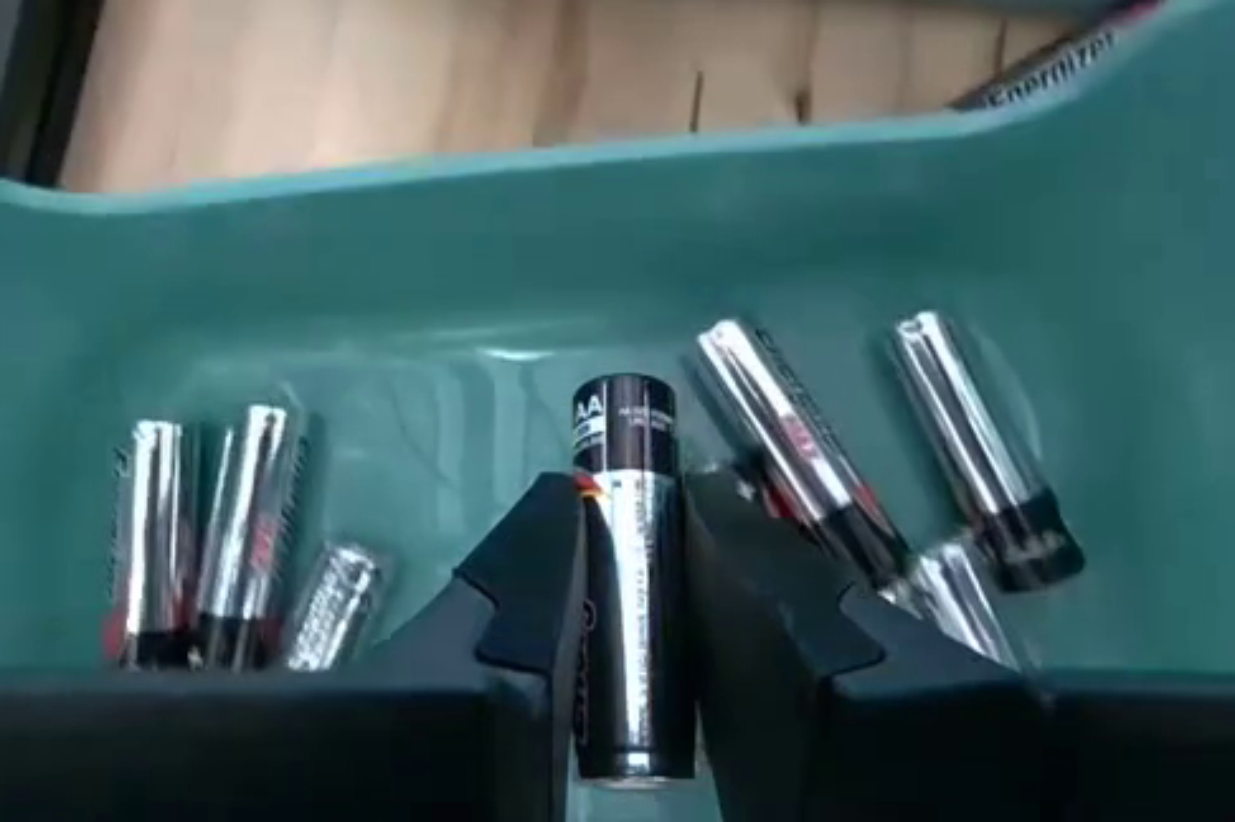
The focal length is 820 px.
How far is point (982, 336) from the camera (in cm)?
14.2
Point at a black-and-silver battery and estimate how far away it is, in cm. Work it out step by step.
Location: (1005, 501)
Opposite edges: (913, 315), (1048, 585)
Span in pixels = √((1048 − 913)² + (585 − 315)²) = 302 px
Real span ≈ 4.9 cm
Depth = focal length × real span ÷ span in pixels = 820 × 4.9 ÷ 302 = 13.3 cm
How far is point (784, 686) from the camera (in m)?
0.065
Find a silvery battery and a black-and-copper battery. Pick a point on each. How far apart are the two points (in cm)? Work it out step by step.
Silvery battery: at (346, 582), depth ≈ 14.1 cm
Black-and-copper battery: at (244, 534), depth ≈ 14.0 cm
Offset in the image plane ≈ 1.9 cm
Depth offset = 14.1 − 14.0 = 0.1 cm
Total distance = √(offset in the image plane² + depth offset²) = √(1.9² + 0.1²) = 1.9 cm
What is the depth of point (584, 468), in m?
0.100
